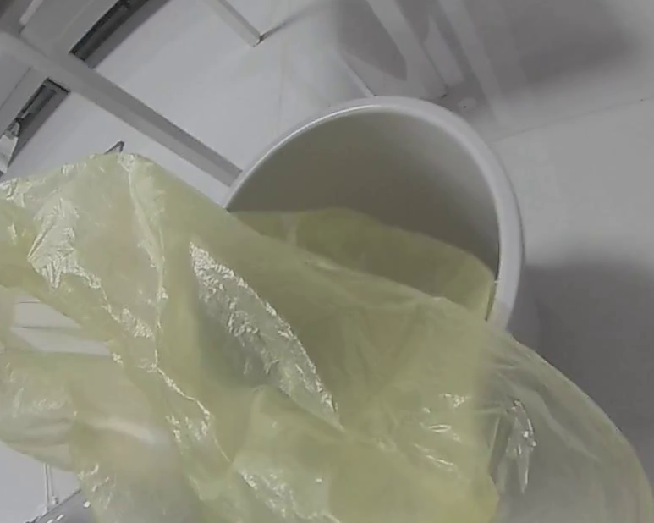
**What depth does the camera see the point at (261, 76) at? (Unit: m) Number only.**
0.827

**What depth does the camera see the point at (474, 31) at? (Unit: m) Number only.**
0.568

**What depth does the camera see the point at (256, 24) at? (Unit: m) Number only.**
0.928

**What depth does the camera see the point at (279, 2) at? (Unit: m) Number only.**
0.913

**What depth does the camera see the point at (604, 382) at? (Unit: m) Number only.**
0.328

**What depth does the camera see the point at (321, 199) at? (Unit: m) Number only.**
0.351

